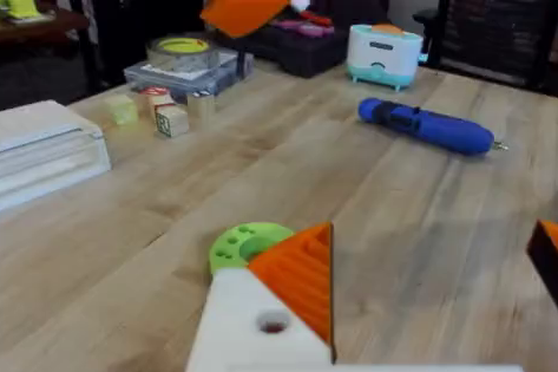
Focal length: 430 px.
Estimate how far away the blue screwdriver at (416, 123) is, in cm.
65.8
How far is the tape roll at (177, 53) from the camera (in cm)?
67.3
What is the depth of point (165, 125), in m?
0.576
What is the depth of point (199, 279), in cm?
38.2
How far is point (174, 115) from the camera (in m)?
0.569
